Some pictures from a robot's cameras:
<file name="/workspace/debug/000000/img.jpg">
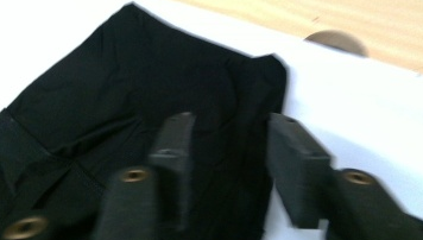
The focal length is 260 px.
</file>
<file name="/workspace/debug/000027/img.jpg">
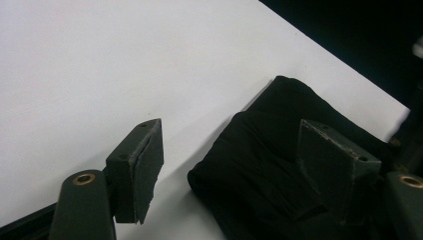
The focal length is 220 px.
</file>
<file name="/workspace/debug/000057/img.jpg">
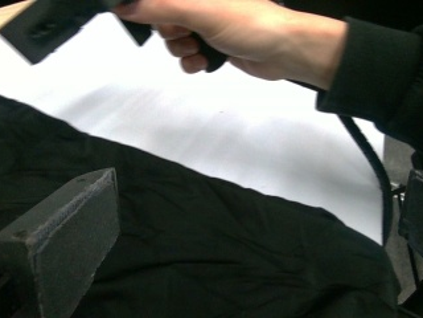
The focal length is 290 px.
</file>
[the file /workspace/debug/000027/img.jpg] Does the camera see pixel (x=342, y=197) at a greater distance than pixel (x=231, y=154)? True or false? False
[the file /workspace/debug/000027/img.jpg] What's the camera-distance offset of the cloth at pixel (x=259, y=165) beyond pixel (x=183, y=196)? 3.4 centimetres
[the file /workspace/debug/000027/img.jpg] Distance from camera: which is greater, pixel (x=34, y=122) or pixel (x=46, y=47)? Pixel (x=46, y=47)
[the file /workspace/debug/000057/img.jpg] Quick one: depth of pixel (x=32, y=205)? 22.4 centimetres
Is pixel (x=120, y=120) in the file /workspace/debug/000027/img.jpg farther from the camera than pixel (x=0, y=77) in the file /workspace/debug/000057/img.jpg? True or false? False
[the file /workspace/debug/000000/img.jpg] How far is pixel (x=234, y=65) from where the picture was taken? 16.3 centimetres
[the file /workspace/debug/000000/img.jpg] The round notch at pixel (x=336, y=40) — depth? 20.7 centimetres
